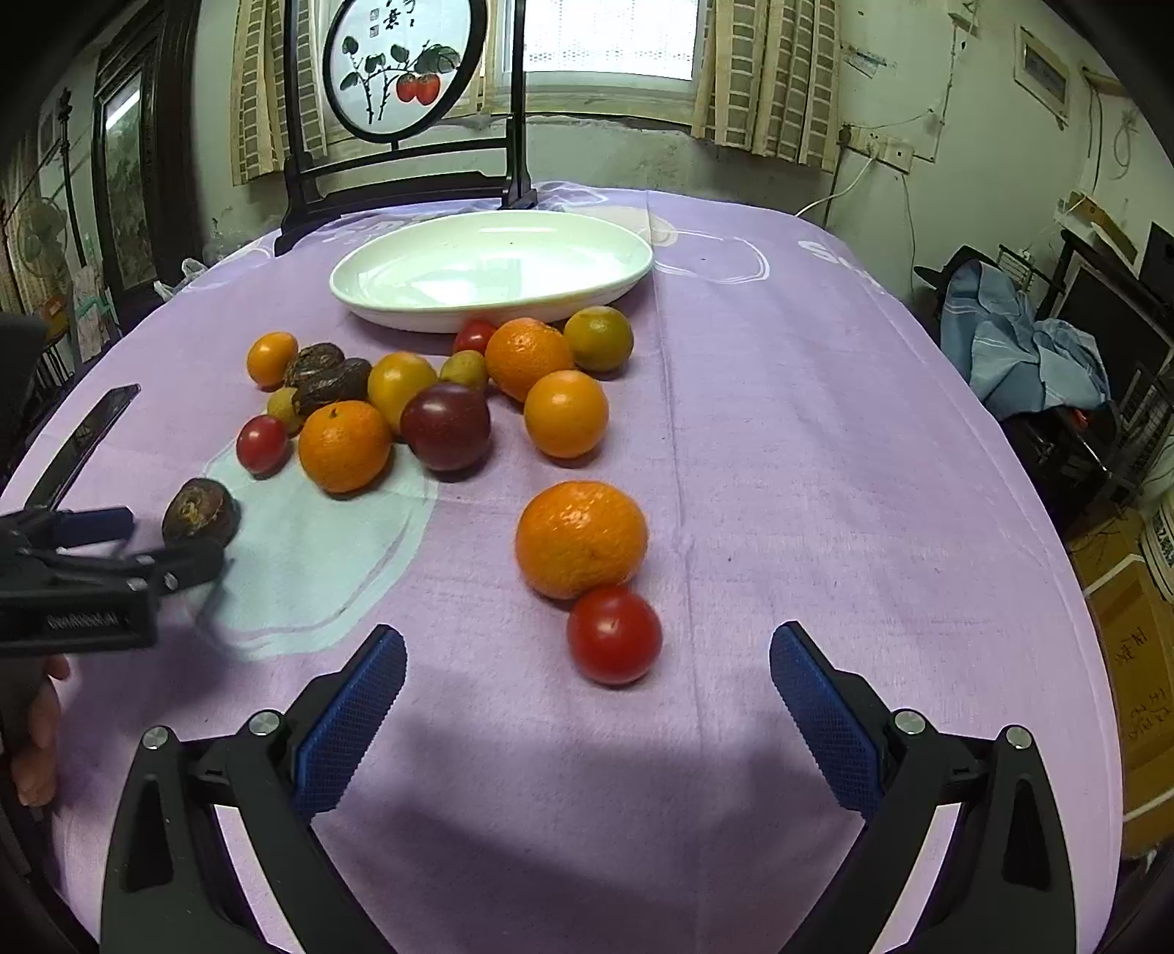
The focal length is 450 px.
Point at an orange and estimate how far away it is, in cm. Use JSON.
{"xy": [580, 538], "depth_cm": 13.3}
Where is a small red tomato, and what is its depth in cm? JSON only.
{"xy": [613, 630], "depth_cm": 12.3}
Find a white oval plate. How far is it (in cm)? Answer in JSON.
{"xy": [495, 266], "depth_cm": 35.0}
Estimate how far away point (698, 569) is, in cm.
16.6
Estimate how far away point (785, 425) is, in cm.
22.1
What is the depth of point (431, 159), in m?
0.908
